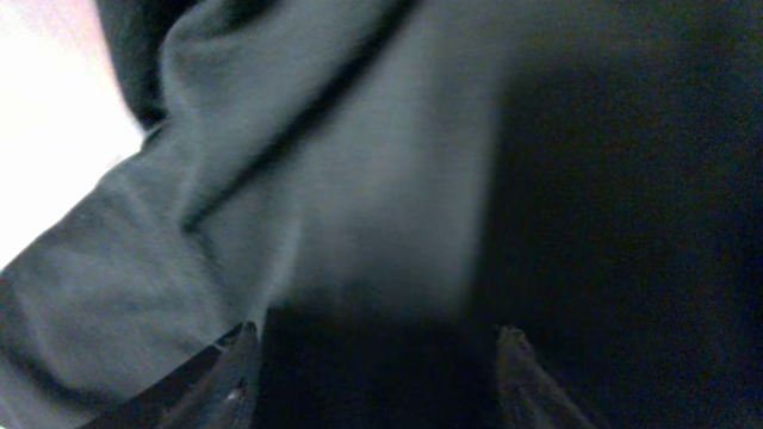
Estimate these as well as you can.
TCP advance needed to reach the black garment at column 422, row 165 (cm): 3
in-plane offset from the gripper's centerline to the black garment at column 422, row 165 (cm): right 1, up 4
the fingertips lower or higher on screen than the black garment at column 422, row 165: lower
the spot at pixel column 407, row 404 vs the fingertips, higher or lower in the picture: lower
